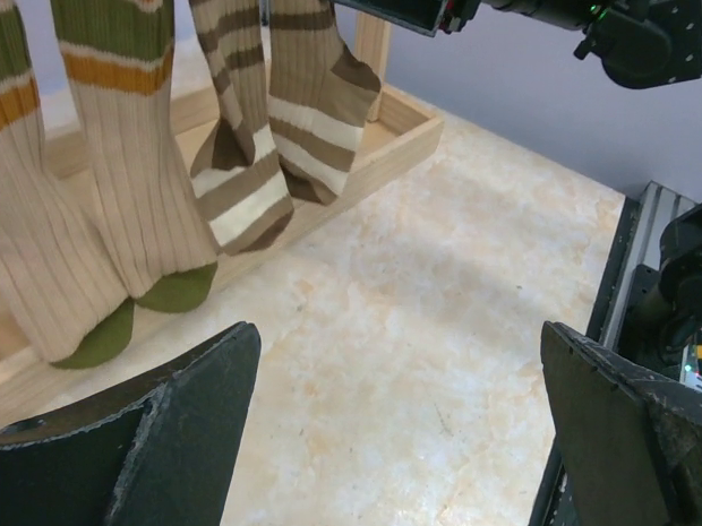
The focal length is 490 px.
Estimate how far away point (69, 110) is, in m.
0.594
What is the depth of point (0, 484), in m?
0.053
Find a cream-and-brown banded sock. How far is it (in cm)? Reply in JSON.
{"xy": [325, 85], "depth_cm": 34.4}
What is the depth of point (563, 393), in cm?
12.9
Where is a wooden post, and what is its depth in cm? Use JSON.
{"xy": [371, 34], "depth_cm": 62.3}
